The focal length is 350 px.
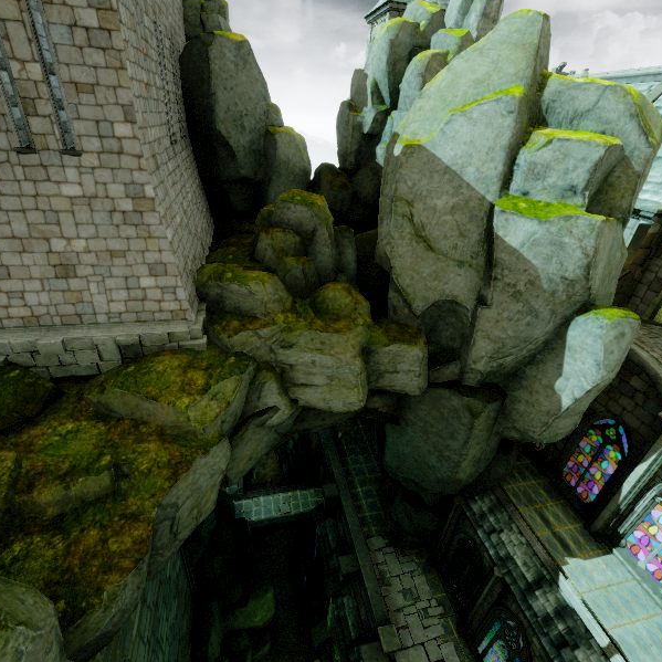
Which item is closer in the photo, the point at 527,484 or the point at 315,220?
the point at 315,220

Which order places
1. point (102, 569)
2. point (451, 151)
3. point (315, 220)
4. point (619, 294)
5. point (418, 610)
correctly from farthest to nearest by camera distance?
1. point (418, 610)
2. point (619, 294)
3. point (315, 220)
4. point (451, 151)
5. point (102, 569)

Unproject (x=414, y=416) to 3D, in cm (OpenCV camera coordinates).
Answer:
(335, 341, 1432)

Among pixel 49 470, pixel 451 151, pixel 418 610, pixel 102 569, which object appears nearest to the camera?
pixel 102 569

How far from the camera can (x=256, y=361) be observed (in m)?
11.1

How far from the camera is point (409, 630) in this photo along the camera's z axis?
17.7 meters

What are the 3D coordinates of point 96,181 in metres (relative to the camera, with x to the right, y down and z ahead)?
(-6.10, -3.88, 9.01)

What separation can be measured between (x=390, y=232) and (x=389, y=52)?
11.3 metres

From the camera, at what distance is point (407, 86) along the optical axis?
662 inches

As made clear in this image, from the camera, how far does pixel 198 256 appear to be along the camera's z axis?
1392cm

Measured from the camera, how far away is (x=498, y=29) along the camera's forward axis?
10.6 meters

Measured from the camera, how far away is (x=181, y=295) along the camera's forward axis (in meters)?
10.5

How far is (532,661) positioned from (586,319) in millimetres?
13127

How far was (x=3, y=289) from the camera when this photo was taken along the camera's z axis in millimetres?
9342

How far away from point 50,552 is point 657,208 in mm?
21697

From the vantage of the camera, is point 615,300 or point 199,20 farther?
point 199,20

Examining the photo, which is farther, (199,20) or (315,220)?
(199,20)

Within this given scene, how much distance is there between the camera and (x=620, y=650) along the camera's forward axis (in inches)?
458

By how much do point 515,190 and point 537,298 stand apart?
330 cm

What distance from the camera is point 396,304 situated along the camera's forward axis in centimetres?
1333

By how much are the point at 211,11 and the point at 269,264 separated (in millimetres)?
16093

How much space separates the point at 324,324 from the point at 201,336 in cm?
401

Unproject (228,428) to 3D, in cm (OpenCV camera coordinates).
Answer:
(-300, 282, 1024)
